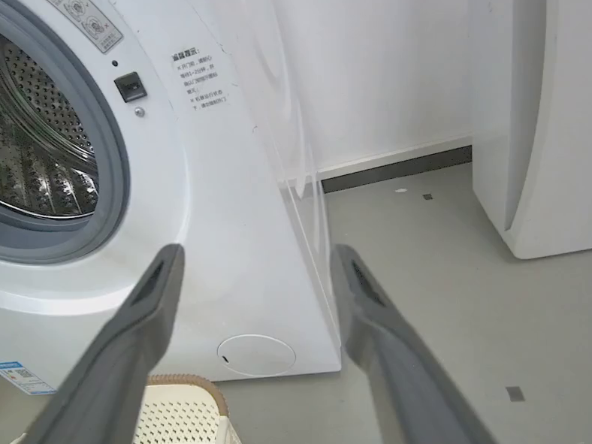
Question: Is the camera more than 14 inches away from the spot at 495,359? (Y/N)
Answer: Y

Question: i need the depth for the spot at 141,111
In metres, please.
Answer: 0.323

